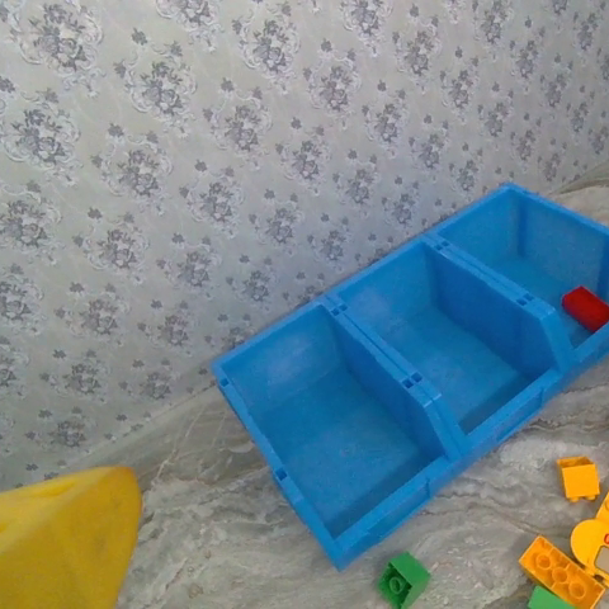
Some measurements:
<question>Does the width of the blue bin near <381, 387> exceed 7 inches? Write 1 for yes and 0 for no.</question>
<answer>1</answer>
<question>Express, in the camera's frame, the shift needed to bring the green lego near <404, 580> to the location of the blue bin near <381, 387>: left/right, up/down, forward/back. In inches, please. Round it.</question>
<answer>left 1 inch, up 6 inches, forward 4 inches</answer>
